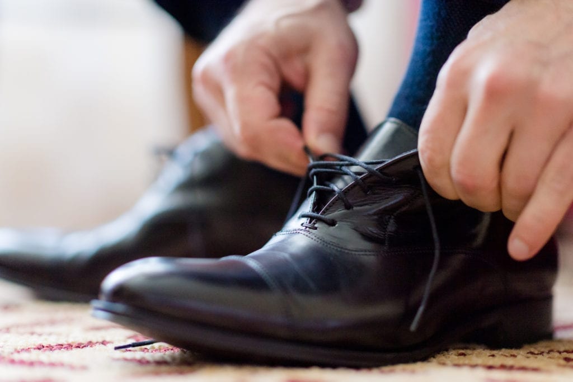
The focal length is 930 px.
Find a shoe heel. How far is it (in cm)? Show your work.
Position in the image: (518, 326)
Opposite edges: (469, 340), (551, 313)
Span in the image = sqrt((551 - 469)^2 + (340 - 313)^2) = 86 px
Actual span ≈ 5.6 cm
Depth = focal length * actual span / span in the image = 930 * 5.6 / 86 = 60.6 cm
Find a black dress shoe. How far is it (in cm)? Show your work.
Position in the image: (350, 275)
Opposite edges: (95, 306), (556, 251)
Span in the image = sqrt((556 - 95)^2 + (306 - 251)^2) = 464 px
Actual span ≈ 26.7 cm
Depth = focal length * actual span / span in the image = 930 * 26.7 / 464 = 53.5 cm
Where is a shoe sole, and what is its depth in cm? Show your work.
Position in the image: (305, 353)
Opposite edges: (95, 315), (549, 336)
Span in the image = sqrt((549 - 95)^2 + (336 - 315)^2) = 454 px
Actual span ≈ 24.1 cm
Depth = focal length * actual span / span in the image = 930 * 24.1 / 454 = 49.4 cm
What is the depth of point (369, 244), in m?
0.545
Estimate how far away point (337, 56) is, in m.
0.705
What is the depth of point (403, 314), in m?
0.529
